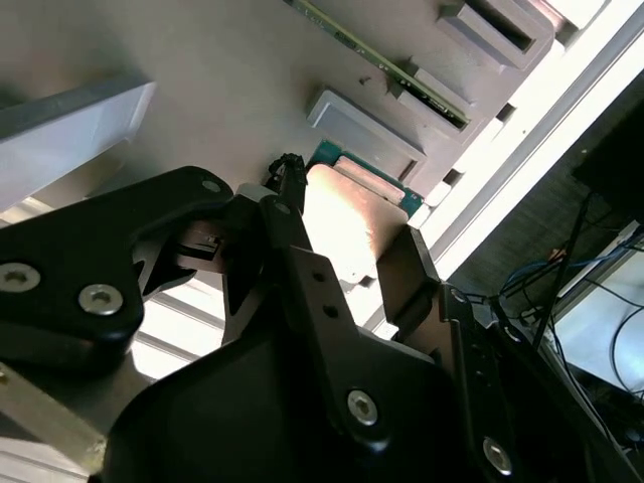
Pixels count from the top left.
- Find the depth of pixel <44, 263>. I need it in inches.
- About 2.6in.
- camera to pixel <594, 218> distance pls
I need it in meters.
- About 1.133m.
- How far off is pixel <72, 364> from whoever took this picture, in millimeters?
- About 62mm.
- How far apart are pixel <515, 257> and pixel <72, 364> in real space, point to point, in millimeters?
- About 1315mm.
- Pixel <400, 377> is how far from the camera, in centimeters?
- About 8.4cm.
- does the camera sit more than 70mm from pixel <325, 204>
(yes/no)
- Yes.
